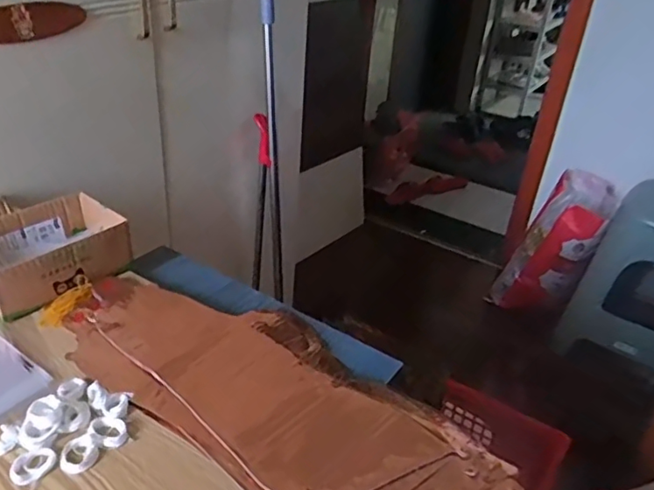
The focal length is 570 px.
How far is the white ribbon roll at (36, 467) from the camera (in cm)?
48.5
